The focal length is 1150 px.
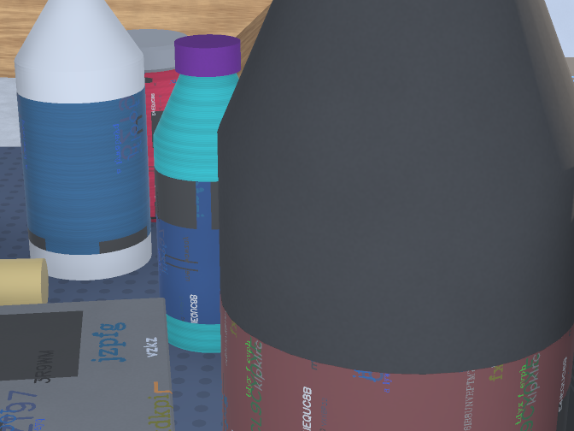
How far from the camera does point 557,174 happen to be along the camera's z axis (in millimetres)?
210

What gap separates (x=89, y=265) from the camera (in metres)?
0.621

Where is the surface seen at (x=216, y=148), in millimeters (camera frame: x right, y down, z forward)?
(-31, -30, 510)

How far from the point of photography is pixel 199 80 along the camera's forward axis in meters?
0.513

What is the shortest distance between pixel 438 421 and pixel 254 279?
44 millimetres

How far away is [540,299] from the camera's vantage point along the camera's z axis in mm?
218

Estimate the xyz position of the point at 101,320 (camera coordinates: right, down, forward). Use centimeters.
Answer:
(-6.4, 3.6, 39.4)

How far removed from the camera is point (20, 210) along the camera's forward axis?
28.60 inches

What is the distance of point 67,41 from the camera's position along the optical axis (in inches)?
23.11

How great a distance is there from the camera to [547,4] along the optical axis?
0.729 m

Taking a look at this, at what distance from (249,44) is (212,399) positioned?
29.46 inches

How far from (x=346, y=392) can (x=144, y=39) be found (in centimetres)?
50.0

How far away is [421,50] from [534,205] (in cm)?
3.5

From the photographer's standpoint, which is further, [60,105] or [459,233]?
[60,105]

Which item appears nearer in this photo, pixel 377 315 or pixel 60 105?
pixel 377 315

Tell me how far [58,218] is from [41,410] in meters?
0.286

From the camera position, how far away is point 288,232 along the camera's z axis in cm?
21.2

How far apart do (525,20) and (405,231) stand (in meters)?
0.045

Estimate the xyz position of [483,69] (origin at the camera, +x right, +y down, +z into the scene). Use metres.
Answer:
(0.035, -0.026, 0.204)

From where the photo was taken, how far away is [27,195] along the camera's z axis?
62.5cm
